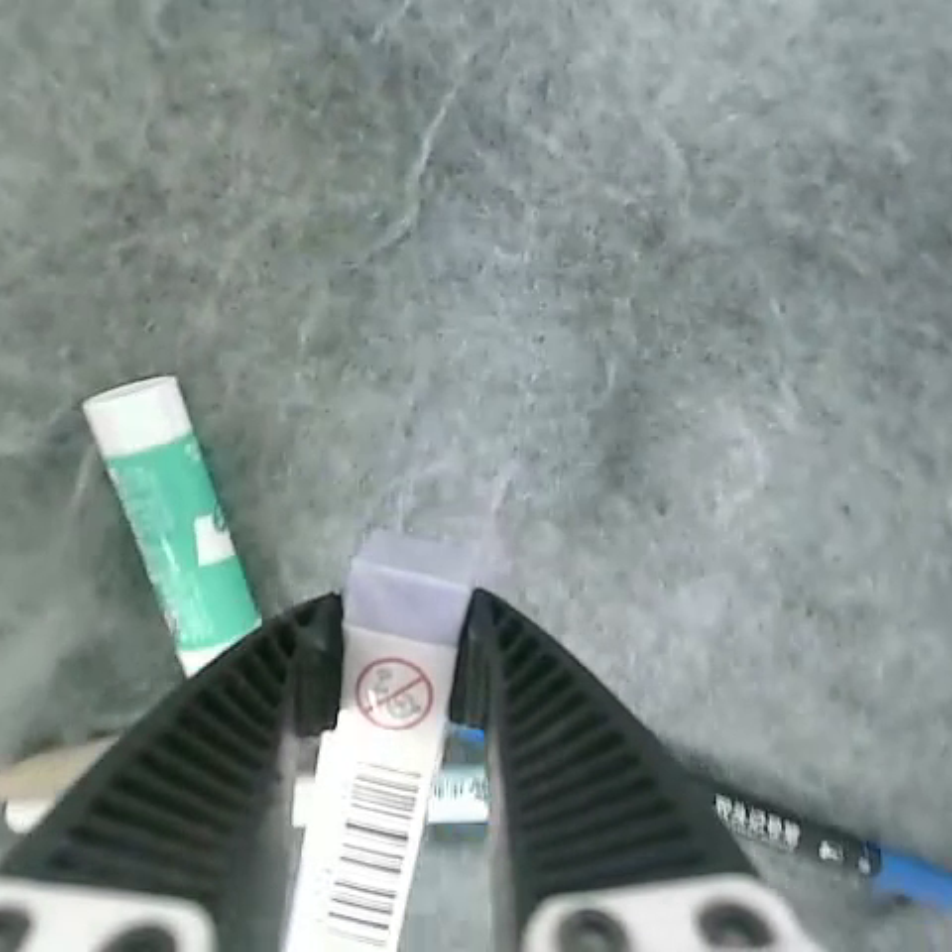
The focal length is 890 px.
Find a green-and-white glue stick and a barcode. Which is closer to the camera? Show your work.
Green-and-white glue stick: at (139, 421), depth ~ 19.2 cm
Barcode: at (367, 883), depth ~ 13.4 cm
Compare the depths: 13.4 < 19.2
Closer to the camera: barcode
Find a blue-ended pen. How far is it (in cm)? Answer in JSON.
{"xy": [897, 873], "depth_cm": 22.7}
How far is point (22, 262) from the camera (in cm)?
19.4
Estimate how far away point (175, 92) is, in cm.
18.4
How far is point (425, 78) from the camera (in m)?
0.182
